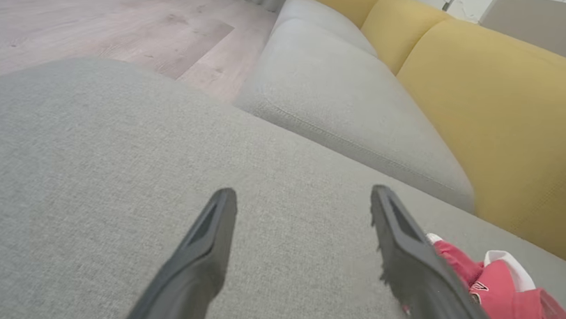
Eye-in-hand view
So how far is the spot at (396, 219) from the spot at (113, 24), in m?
About 1.710 m.
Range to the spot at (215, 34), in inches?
About 80.4 in.
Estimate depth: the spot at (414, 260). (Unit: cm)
About 7.5 cm.
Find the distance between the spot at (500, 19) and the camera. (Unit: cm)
About 157.3 cm.
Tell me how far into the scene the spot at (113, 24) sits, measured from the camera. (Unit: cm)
About 150.2 cm.
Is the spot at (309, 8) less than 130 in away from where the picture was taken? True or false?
True.
